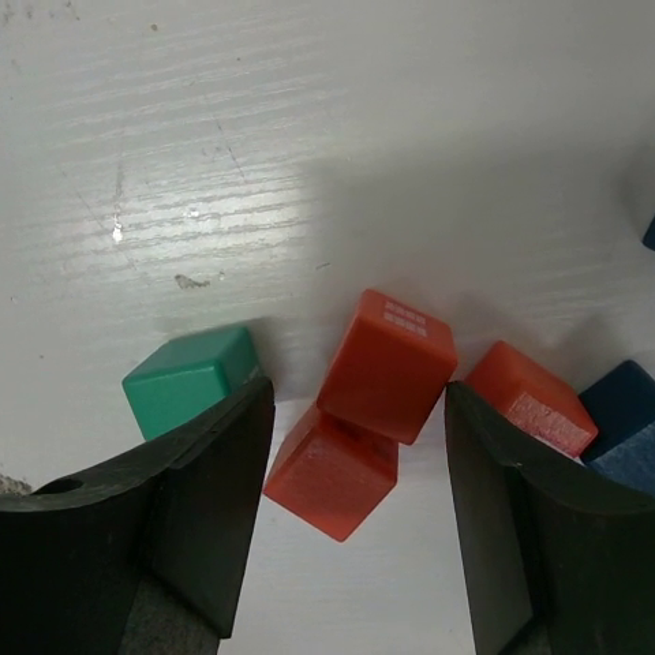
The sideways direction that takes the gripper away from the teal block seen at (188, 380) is right.
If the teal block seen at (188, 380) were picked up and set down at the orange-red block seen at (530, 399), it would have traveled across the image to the right.
